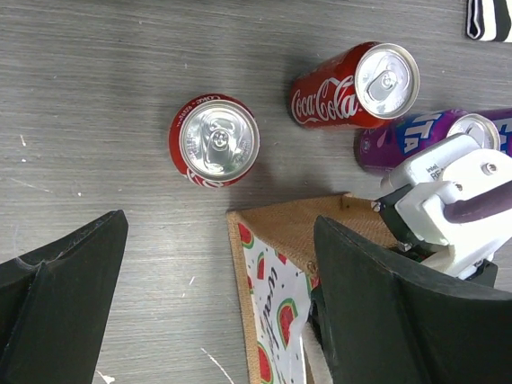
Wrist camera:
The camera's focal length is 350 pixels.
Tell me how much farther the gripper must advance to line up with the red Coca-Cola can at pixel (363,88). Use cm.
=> 12.8 centimeters forward.
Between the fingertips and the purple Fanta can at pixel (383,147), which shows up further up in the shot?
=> In the shot, the purple Fanta can at pixel (383,147) appears further up.
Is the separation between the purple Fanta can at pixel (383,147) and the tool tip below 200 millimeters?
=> no
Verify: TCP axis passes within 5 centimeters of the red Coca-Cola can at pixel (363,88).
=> no
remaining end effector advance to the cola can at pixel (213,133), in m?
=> Close to 0.088 meters.
